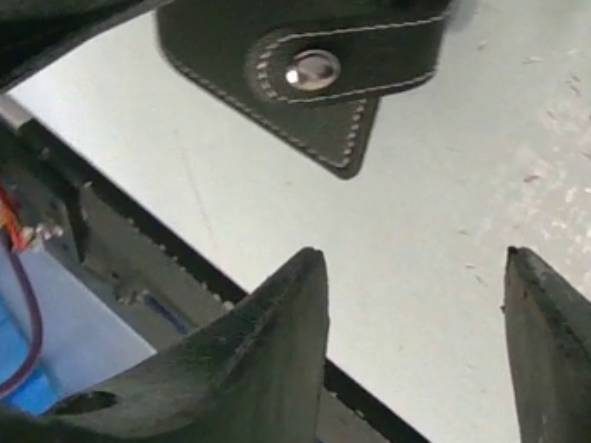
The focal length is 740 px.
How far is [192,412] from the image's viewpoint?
72 mm

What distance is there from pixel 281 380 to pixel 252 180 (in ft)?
0.573

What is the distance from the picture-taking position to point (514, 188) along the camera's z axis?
176 mm

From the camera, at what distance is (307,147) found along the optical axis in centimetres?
19.0

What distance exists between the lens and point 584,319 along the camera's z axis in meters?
0.099

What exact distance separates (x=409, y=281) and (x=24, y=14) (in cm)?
13.5

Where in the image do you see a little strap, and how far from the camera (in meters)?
[355,68], 0.143 meters

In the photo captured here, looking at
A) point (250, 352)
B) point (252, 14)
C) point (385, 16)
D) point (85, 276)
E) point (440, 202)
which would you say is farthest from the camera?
point (85, 276)

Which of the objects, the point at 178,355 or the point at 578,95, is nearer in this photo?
the point at 178,355

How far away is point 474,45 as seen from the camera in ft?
0.519

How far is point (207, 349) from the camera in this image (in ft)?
0.319

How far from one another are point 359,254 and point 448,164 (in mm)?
66

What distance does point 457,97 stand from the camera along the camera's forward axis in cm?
17.1

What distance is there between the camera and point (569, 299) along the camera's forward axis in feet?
0.357

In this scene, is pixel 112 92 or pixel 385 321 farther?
pixel 112 92

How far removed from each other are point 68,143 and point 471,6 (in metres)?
0.269

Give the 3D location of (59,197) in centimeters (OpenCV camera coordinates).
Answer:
(-11.5, -1.3, 39.2)

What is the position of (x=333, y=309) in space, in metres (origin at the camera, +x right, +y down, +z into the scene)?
(0.015, 0.033, 0.282)
